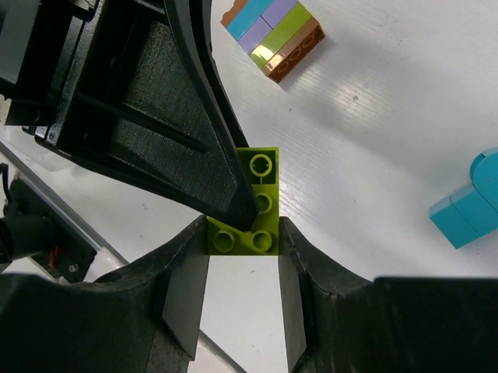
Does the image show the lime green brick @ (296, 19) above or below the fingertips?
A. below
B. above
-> B.
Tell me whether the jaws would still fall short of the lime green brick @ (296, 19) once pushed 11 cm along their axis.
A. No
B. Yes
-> B.
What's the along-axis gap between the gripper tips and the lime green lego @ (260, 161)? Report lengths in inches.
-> 0.6 in
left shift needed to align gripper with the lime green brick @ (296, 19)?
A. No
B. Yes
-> A.
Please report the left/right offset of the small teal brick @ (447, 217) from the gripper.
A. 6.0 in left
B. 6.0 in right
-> B.
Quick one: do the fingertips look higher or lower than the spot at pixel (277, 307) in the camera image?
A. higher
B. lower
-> A.
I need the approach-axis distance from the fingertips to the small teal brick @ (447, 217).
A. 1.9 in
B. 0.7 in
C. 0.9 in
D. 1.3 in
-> A.
